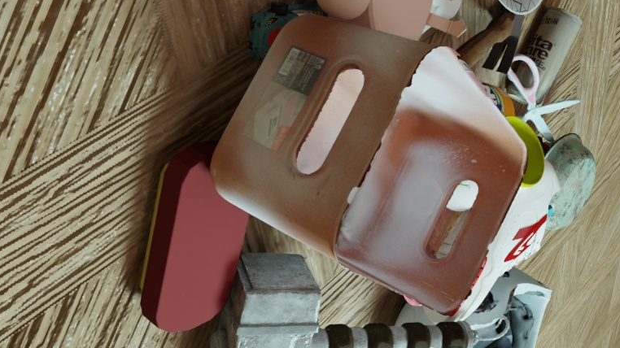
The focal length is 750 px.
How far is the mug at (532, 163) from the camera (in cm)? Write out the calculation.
Edges: (520, 118), (455, 211)
Real size parallel to the image plane ≈ 12.8 cm
Size in the image = √((520 - 455)² + (211 - 118)²) = 113 px
Depth = focal length · real size / size in the image = 750 · 12.8 / 113 = 85.0 cm
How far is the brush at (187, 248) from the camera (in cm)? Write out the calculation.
Edges: (211, 140), (177, 332)
Real size parallel to the image plane ≈ 16.9 cm
Size in the image = √((211 - 177)² + (332 - 140)²) = 195 px
Depth = focal length · real size / size in the image = 750 · 16.9 / 195 = 65.0 cm
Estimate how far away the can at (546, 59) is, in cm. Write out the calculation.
Edges: (565, 10), (518, 101)
Real size parallel to the image plane ≈ 14.4 cm
Size in the image = √((565 - 518)² + (101 - 10)²) = 102 px
Depth = focal length · real size / size in the image = 750 · 14.4 / 102 = 105.9 cm
